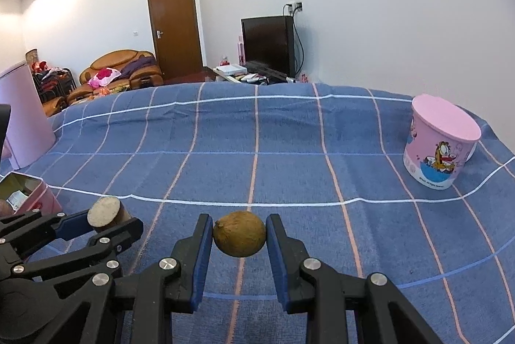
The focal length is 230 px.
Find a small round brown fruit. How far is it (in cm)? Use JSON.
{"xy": [239, 233], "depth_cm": 10.8}
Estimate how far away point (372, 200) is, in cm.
19.2
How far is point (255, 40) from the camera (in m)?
1.692
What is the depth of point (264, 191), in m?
0.224
